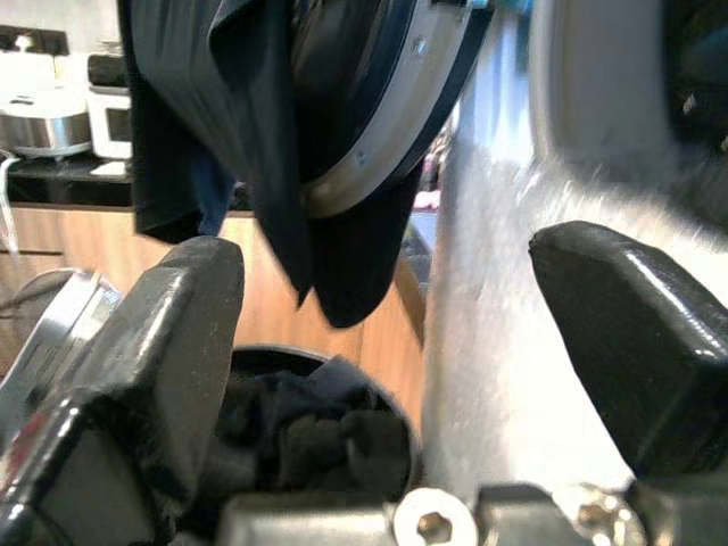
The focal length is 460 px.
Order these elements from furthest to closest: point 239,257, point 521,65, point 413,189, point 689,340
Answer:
point 413,189 > point 521,65 > point 239,257 > point 689,340

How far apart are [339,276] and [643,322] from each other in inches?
12.98

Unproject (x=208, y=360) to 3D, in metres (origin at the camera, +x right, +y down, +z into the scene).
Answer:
(-0.025, 0.015, 0.074)

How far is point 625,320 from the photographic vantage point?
71mm

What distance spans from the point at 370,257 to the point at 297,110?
0.136 meters

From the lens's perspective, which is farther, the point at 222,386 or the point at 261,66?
the point at 261,66

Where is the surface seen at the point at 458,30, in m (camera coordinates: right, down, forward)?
(0.058, -0.143, 0.276)

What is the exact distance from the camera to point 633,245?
0.078m

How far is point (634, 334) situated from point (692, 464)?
0.018m

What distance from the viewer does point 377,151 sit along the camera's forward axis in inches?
13.66

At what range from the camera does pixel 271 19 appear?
0.298m

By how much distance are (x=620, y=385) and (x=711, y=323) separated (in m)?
0.017

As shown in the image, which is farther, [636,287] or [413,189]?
[413,189]

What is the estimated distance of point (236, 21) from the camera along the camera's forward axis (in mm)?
297

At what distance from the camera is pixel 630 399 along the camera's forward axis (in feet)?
0.231

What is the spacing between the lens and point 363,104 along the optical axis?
1.114 feet

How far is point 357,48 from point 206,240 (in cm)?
27.4

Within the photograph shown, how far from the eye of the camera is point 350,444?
393 mm

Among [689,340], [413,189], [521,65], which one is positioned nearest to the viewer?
[689,340]

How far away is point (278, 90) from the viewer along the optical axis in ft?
1.016

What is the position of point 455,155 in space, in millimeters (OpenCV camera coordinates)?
(65, -79, 323)
